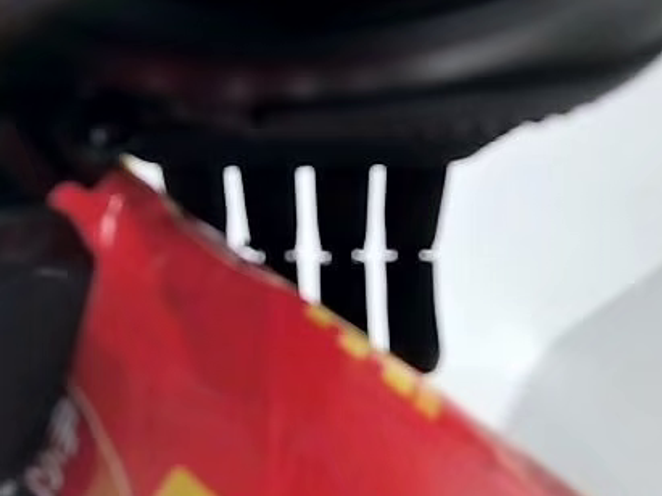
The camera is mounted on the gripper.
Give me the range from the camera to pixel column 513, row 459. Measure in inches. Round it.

3 in

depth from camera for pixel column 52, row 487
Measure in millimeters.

78 mm

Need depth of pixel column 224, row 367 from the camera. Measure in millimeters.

77 mm

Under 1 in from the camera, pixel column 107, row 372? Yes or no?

no

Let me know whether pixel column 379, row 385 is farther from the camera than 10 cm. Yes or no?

no

